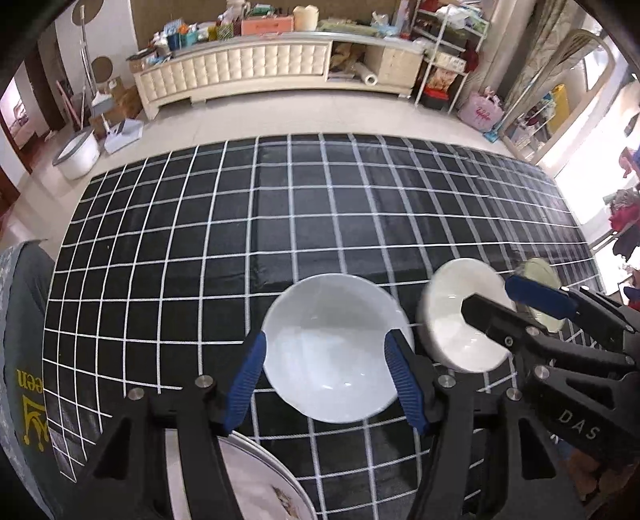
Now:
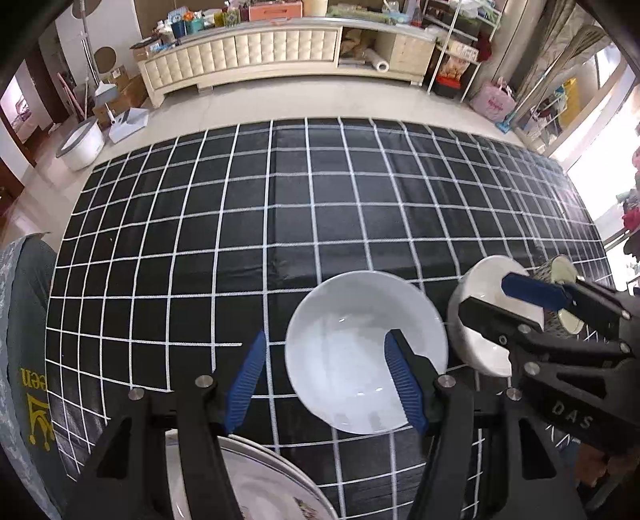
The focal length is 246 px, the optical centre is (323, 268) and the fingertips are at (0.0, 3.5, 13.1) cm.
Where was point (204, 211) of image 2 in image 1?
[193, 221]
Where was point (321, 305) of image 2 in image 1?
[295, 305]
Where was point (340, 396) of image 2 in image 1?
[315, 390]
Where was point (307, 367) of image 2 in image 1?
[283, 363]
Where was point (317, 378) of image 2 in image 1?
[293, 374]
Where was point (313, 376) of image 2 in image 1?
[290, 372]
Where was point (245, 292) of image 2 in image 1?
[229, 295]
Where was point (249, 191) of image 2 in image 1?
[234, 203]
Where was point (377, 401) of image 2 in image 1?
[349, 395]
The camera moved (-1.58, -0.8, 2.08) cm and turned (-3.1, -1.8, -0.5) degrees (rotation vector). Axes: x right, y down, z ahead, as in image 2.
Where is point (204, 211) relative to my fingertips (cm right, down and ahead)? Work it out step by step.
In image 1: (193, 221)
Lens distortion: too large to triangulate
Depth by eye ≈ 24.7 cm
Right of the camera ≈ -13.4 cm
Down from the camera ≈ -6.4 cm
Offset = (right, down, depth) - fingertips = (-13.4, -6.4, 24.7) - (0.0, 3.5, 13.1) = (-13.4, -9.9, 11.6) cm
Between the fingers? no
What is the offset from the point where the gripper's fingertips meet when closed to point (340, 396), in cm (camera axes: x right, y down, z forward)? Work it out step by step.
In image 1: (315, 390)
Lens distortion: too large to triangulate
Depth by eye ≈ 16.6 cm
Right of the camera ≈ 1.2 cm
Down from the camera ≈ 9.6 cm
Offset = (right, down, depth) - fingertips = (1.2, 9.6, 16.6) - (0.0, 3.5, 13.1) = (1.2, 6.1, 3.5) cm
Between the fingers? no
